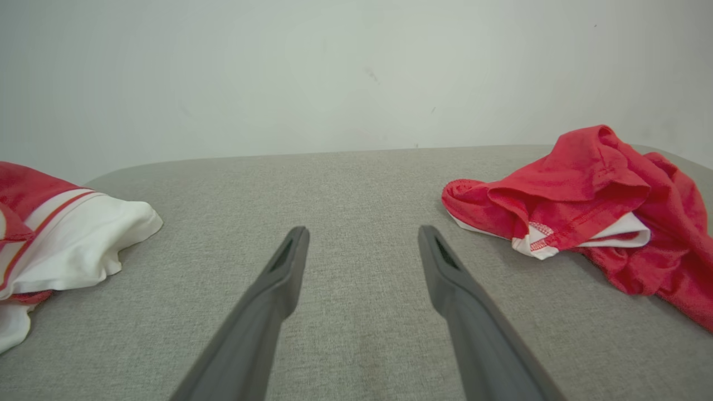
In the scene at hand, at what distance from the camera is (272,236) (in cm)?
23.9

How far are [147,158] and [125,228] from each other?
526 millimetres

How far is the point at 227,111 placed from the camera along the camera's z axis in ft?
1.964

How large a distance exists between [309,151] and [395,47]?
0.301m

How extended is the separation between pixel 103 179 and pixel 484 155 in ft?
1.766

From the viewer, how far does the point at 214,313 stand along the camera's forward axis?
0.179 meters

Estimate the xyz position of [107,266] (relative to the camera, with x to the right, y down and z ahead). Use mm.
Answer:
(-185, 55, 200)

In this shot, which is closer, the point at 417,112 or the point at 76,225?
the point at 76,225

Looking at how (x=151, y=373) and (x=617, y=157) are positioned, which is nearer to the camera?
(x=151, y=373)

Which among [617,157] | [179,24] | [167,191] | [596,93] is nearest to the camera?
[617,157]

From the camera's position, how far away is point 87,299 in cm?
18.8

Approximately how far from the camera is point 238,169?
1.199 feet

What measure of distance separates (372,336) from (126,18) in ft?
2.209

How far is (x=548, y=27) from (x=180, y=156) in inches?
35.26

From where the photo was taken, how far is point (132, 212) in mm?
223

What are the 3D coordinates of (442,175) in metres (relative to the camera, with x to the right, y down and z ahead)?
(0.105, -0.021, 0.330)

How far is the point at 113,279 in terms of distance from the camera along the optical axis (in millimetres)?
202

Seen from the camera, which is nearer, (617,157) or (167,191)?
(617,157)

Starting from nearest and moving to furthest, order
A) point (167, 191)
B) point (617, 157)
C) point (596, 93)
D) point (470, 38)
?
point (617, 157) → point (167, 191) → point (470, 38) → point (596, 93)

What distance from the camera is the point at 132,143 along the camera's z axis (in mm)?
606

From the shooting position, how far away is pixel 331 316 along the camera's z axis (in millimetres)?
179

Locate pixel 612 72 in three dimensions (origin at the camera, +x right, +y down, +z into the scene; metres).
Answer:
(0.672, -0.315, 0.680)

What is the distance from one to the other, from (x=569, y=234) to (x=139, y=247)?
13.54 inches
